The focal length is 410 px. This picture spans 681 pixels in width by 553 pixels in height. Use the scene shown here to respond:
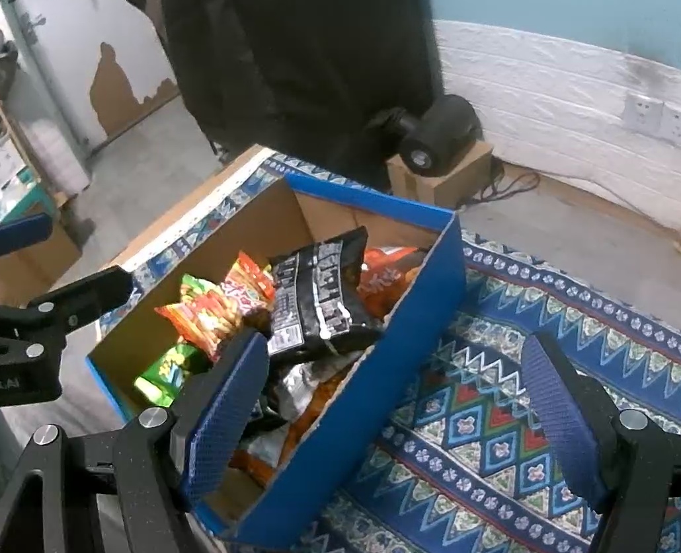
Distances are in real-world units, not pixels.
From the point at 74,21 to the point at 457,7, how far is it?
87.03 inches

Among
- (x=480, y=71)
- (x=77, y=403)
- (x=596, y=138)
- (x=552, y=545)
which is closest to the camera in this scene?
(x=552, y=545)

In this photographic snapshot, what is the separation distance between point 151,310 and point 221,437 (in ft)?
1.084

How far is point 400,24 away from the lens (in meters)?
0.809

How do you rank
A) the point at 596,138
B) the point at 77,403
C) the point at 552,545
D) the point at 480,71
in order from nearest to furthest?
1. the point at 552,545
2. the point at 77,403
3. the point at 596,138
4. the point at 480,71

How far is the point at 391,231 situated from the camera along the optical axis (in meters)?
0.406

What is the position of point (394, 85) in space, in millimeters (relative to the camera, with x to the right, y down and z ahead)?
(123, -462, 907)

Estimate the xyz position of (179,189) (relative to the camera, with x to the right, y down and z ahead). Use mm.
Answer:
(-652, -328, 1521)

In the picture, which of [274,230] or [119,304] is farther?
[274,230]

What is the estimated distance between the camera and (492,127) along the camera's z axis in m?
0.970

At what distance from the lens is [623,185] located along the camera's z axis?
0.768 meters

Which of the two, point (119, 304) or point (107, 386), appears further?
point (107, 386)

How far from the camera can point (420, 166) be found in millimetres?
934

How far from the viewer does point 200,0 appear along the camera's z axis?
0.620 meters

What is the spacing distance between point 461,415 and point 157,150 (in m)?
1.995

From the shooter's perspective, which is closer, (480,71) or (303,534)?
(303,534)

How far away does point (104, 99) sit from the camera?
2.061 meters

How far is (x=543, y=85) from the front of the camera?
765 millimetres

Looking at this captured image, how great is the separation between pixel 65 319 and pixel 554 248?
0.931 m

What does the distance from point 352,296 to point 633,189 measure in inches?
33.35

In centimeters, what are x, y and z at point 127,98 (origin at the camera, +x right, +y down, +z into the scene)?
(-138.7, -106.6, 215.5)

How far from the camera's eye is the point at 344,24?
28.82 inches

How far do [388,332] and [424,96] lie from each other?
0.888 m
